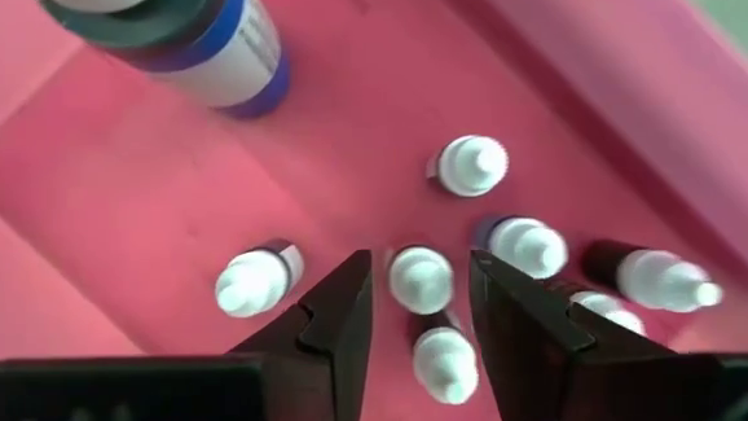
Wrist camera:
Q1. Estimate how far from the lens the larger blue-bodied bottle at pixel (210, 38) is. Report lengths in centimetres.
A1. 8.4 cm

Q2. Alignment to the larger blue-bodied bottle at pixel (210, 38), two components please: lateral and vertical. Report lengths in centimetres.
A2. left 4.6 cm, up 5.6 cm

